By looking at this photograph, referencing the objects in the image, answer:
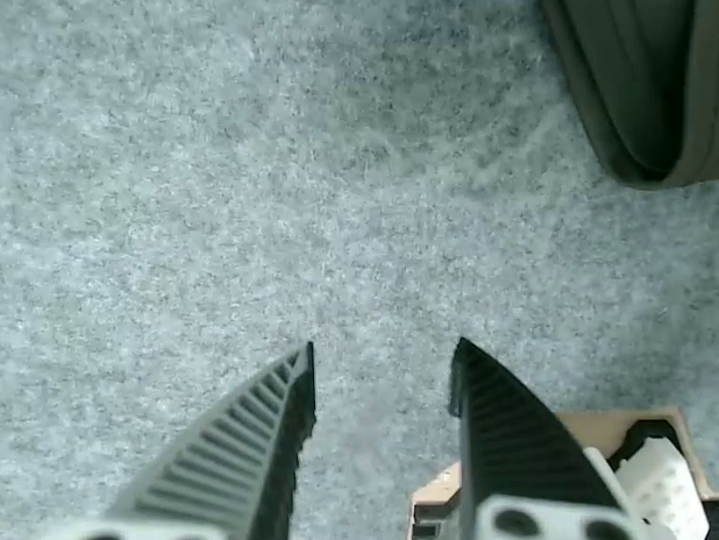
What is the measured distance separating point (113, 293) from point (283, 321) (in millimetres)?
66

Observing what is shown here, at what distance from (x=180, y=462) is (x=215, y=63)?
0.130 metres

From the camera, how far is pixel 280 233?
0.195 m

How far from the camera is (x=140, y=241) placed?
19.5 cm

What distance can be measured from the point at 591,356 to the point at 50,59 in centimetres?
22.4

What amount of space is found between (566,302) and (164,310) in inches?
6.20

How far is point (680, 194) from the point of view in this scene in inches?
7.61

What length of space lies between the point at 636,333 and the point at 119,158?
0.679 feet

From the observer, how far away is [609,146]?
0.601ft

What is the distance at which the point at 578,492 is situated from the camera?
81 mm

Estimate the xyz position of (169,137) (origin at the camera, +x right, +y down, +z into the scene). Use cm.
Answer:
(-6.5, -4.5, 18.0)

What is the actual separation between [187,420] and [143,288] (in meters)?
0.065

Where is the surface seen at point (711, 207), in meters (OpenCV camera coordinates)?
(0.131, -0.023, 0.196)

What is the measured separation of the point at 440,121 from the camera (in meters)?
0.181

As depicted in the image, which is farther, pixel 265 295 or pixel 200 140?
pixel 265 295

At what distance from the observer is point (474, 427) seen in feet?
0.323

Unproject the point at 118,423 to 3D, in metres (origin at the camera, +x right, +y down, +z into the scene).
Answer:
(-0.104, 0.066, 0.227)

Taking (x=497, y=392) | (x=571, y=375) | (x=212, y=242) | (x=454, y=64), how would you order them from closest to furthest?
(x=497, y=392), (x=454, y=64), (x=212, y=242), (x=571, y=375)

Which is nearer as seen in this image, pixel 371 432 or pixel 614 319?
pixel 614 319

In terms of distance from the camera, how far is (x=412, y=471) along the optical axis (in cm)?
24.4

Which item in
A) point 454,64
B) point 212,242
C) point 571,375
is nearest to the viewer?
point 454,64

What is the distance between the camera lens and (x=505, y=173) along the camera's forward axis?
0.188 m

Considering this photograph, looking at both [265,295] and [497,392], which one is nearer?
[497,392]
